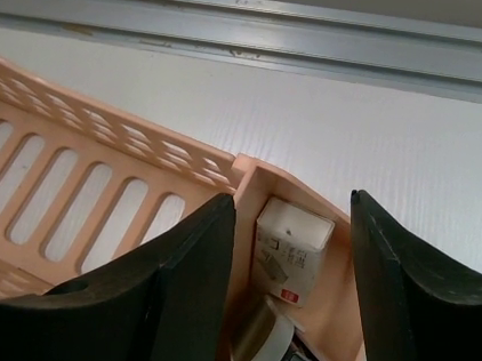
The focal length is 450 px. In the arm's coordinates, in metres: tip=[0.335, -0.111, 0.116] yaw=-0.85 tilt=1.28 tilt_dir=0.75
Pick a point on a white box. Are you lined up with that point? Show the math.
White box: pixel (292, 249)
Going straight down, the gripper lands at: (304, 229)
Error right in the picture ≈ -0.004 m
Error up in the picture ≈ -0.008 m
Picture right, in the arm's axes = (cos(yaw), sin(yaw)) = (cos(-0.85), sin(-0.85)) = (0.660, -0.751)
Picture up, in the arm's axes = (-sin(yaw), cos(yaw)) = (0.751, 0.660)
Move = error right * picture right + error up * picture up = -0.004 * (0.660, -0.751) + (-0.008) * (0.751, 0.660) = (-0.009, -0.002) m
New position = tip + move = (0.335, -0.111) + (-0.009, -0.002) = (0.326, -0.113) m
Length of the move = sqrt((-0.009)^2 + (-0.002)^2) = 0.009 m
Lined up (within 0.02 m)? 0.009 < 0.02, so yes
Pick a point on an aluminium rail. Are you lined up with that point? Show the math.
Aluminium rail: pixel (306, 38)
Going straight down, the gripper lands at: (304, 229)
Error right in the picture ≈ -0.005 m
Error up in the picture ≈ 0.144 m
Picture right, in the arm's axes = (cos(yaw), sin(yaw)) = (cos(-0.85), sin(-0.85)) = (0.660, -0.751)
Picture up, in the arm's axes = (-sin(yaw), cos(yaw)) = (0.751, 0.660)
Move = error right * picture right + error up * picture up = -0.005 * (0.660, -0.751) + 0.144 * (0.751, 0.660) = (0.105, 0.099) m
New position = tip + move = (0.335, -0.111) + (0.105, 0.099) = (0.440, -0.012) m
Length of the move = sqrt(0.105^2 + 0.099^2) = 0.144 m
Lined up (within 0.02 m)? 0.144 >= 0.02, so no
